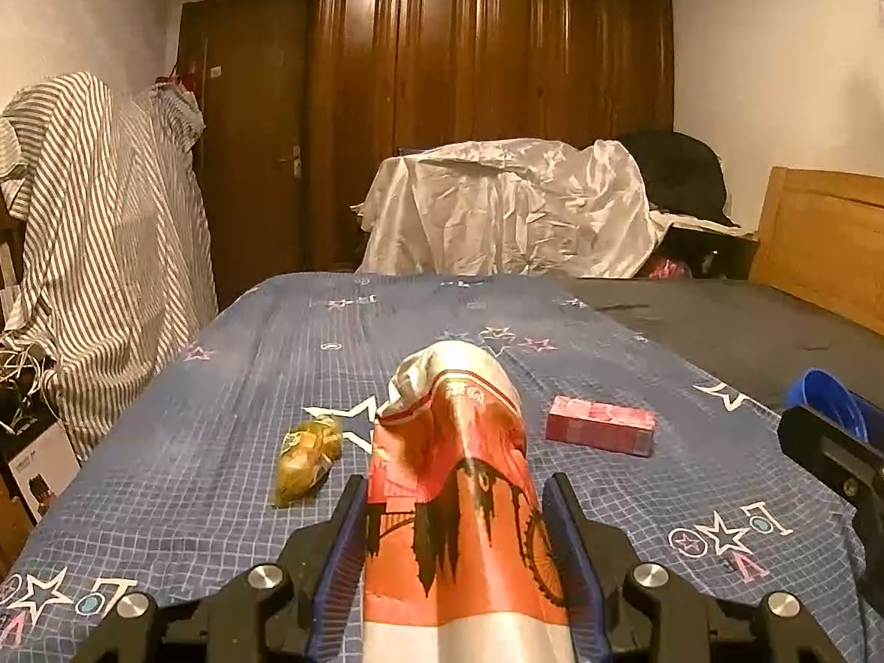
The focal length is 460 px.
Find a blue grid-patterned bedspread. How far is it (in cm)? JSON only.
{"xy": [165, 511], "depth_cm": 35.3}
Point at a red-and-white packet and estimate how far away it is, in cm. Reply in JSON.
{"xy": [466, 623], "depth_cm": 7.7}
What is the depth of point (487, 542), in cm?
8.5
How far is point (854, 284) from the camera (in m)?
1.126
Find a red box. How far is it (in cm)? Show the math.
Position in the image: (578, 422)
Opposite edges: (597, 448), (605, 403)
Size in pixels = √((605 − 597)² + (448 − 403)²) = 46 px
Real size ≈ 5.5 cm
Depth = focal length × real size / size in pixels = 460 × 5.5 / 46 = 55.0 cm
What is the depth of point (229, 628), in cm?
6.1
